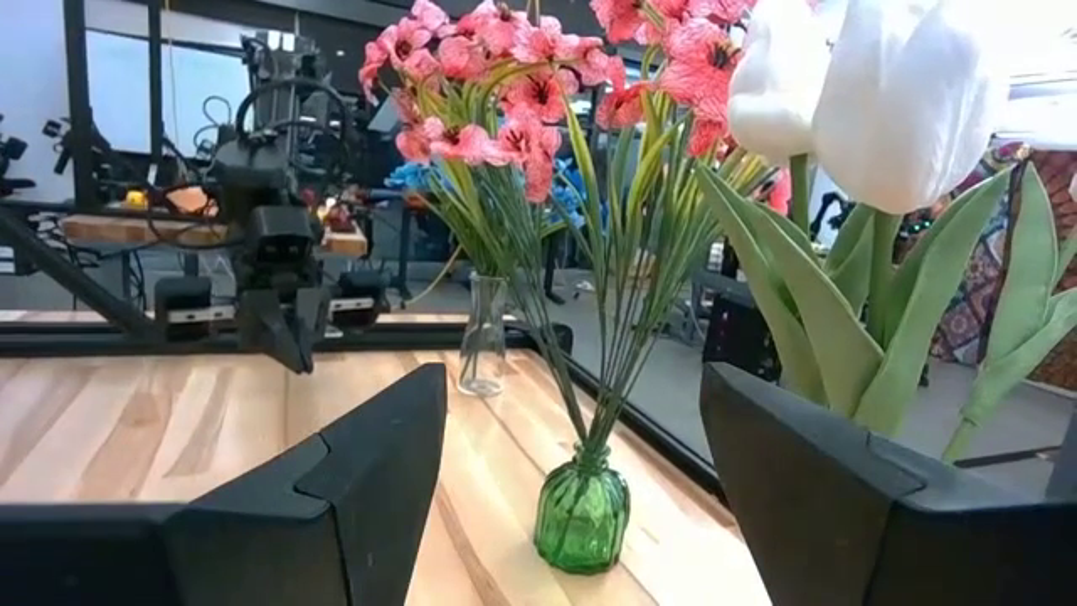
To drag the green vase away from the white flower at pixel x=914, y=90, should I pull it rightward in the picture?
no

After an up-down flip of the picture, where would the green vase sit relative to the white flower at pixel x=914, y=90: right or left?
left

With a gradient filter shading the upper part of the frame, which of the white flower at pixel x=914, y=90 or the green vase receives heavier shading?
the white flower

In a NumPy image array indexed as img[row, col] with row 0 at the top, is the row index of the green vase larger than that of the white flower at pixel x=914, y=90?
yes

